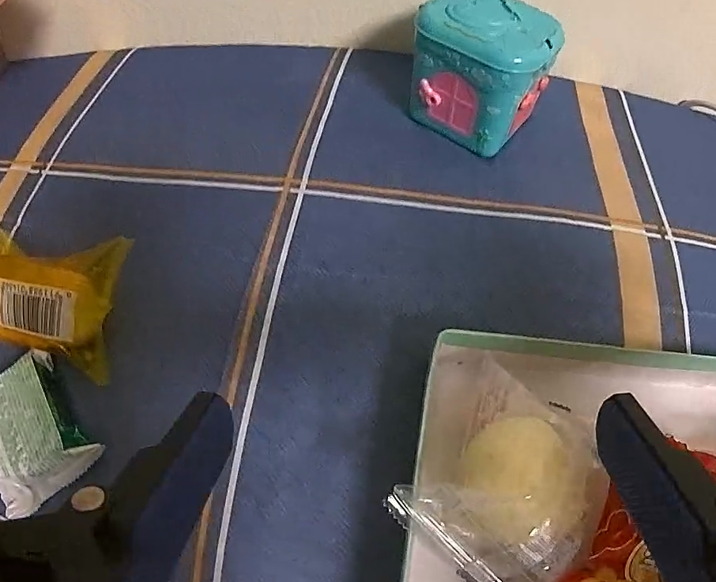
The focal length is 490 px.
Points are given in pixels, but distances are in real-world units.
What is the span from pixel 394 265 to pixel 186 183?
5.57 inches

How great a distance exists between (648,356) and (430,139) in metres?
0.194

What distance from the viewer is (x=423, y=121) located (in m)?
0.312

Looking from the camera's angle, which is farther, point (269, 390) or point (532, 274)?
point (532, 274)

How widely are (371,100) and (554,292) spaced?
0.185 m

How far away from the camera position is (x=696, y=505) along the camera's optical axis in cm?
6.2

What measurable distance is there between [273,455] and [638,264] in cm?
23.2

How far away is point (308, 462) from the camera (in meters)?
0.210

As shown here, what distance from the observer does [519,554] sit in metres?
0.158

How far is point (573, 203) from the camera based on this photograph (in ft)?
0.929

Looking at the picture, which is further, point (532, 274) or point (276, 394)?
point (532, 274)

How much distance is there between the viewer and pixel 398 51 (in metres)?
0.361

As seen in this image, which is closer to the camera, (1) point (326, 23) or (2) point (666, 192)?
(2) point (666, 192)

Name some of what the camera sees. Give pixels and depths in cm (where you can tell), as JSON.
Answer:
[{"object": "green-white packet", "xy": [30, 426], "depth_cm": 18.7}, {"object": "yellow snack packet", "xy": [46, 299], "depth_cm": 19.9}, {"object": "red packet", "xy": [619, 559], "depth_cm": 14.2}, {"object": "clear-wrapped pale bun", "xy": [517, 460]}, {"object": "teal toy box", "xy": [484, 69], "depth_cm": 24.4}]

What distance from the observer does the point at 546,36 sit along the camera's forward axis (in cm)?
24.5

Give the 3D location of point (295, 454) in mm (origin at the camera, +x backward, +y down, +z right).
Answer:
(-212, 74, -30)

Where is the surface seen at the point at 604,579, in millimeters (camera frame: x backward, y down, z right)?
(-141, 110, 88)

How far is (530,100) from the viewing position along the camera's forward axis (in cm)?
27.2
